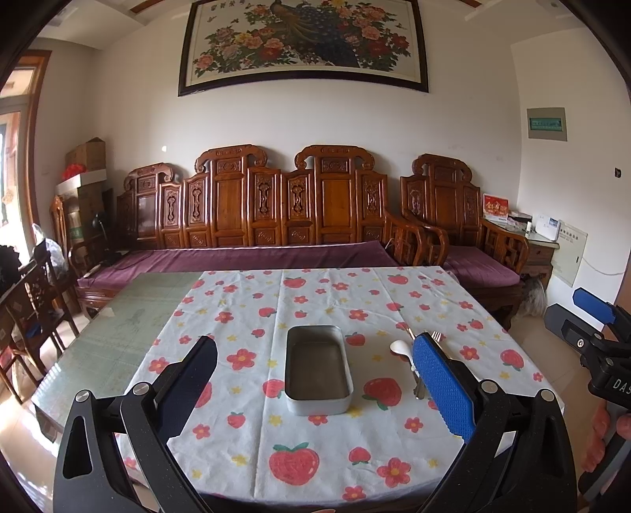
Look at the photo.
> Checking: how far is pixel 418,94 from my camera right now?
128 centimeters.
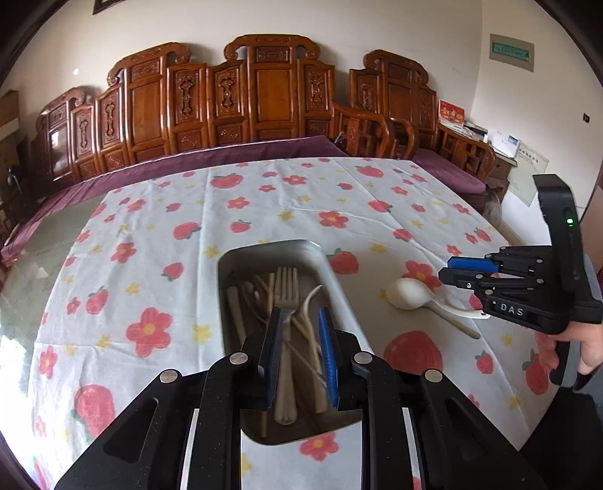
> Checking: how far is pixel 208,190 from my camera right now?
47 centimeters.
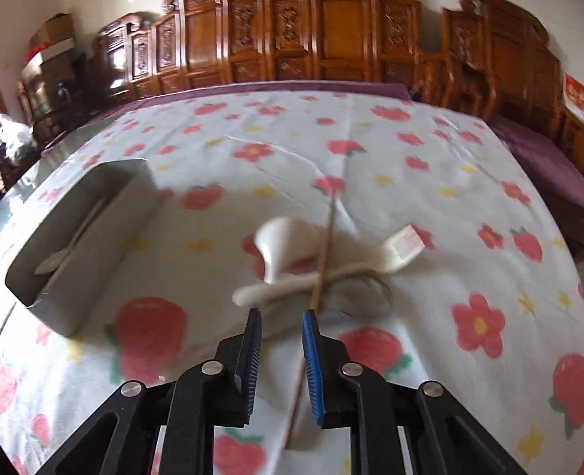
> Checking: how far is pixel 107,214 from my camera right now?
20 centimeters.
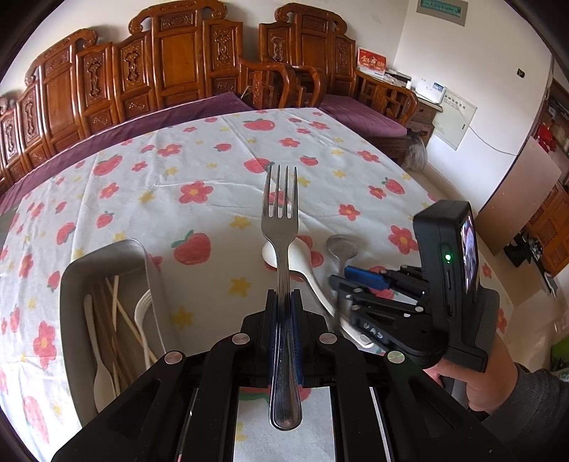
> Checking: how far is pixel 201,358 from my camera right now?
7 centimeters.
